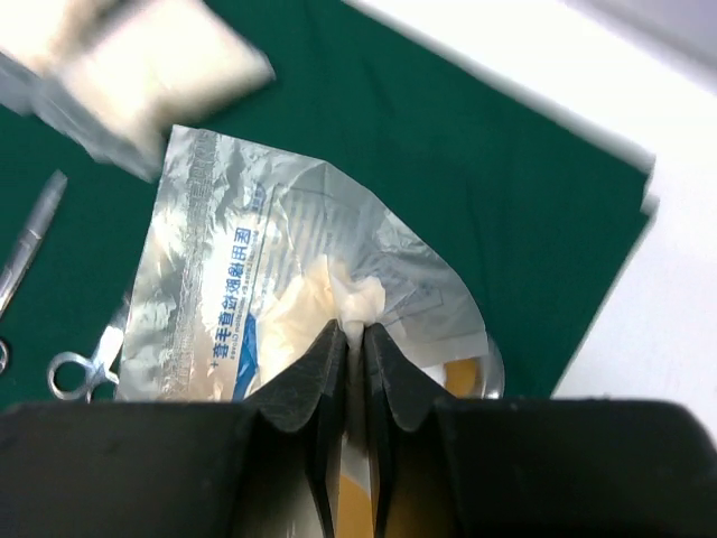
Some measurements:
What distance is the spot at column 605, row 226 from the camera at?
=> 27.7 centimetres
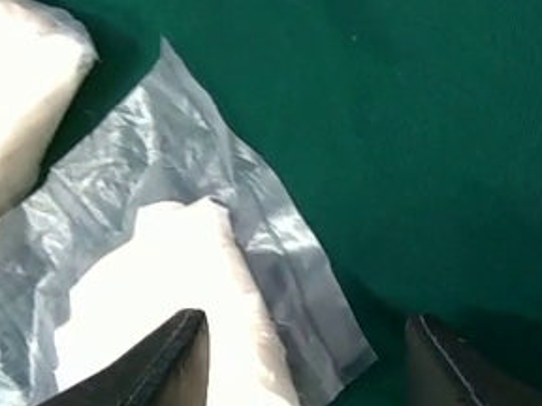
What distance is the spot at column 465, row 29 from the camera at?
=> 15.2 centimetres
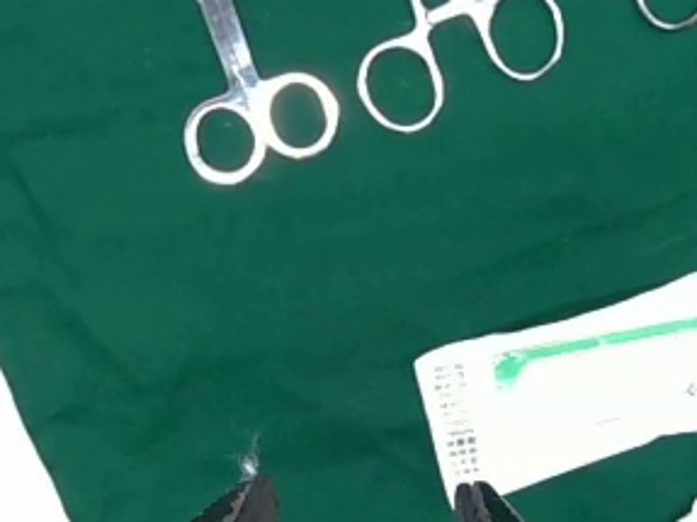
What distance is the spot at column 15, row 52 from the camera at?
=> 33.6 centimetres
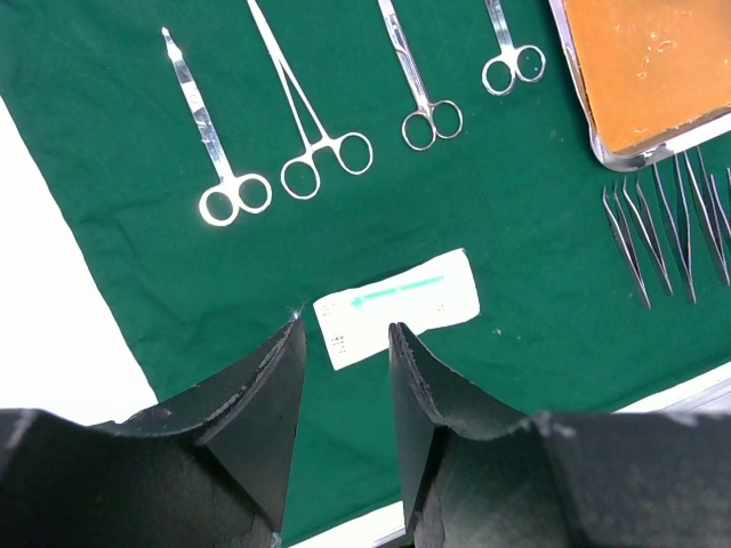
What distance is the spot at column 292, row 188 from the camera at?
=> 33.4 centimetres
